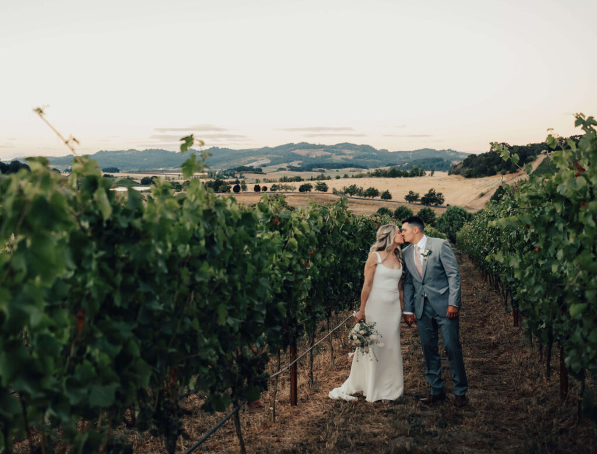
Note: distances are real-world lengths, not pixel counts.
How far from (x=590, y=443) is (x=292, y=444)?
2671mm

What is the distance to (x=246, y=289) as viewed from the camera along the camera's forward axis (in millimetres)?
4074

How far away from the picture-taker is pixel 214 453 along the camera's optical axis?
4562 mm

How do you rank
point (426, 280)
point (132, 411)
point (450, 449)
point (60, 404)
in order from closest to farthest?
point (60, 404) < point (132, 411) < point (450, 449) < point (426, 280)

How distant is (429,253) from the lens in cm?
535

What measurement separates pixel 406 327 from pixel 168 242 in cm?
845

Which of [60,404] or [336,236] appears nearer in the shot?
[60,404]

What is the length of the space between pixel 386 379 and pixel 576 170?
121 inches

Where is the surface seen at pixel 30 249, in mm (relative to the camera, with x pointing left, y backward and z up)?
(1077, -1888, -90)

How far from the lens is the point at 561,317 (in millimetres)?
4945

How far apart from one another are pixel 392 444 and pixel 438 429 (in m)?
0.59

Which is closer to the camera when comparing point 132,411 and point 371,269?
point 132,411

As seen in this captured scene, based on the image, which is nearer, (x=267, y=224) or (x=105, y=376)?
(x=105, y=376)

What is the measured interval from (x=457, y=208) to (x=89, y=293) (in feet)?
240

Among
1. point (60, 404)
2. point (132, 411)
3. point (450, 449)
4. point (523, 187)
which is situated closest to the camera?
point (60, 404)

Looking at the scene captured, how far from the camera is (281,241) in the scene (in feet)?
17.1

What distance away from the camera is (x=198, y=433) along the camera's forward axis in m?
5.10

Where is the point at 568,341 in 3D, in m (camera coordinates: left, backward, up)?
(-2.68, -4.67, -1.13)

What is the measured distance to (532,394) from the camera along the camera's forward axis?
561 cm

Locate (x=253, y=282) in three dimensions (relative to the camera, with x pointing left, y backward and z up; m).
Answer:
(0.39, -4.09, -0.48)

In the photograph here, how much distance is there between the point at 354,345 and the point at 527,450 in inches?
76.7

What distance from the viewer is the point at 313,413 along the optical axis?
17.6ft

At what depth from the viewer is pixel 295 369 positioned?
574 centimetres
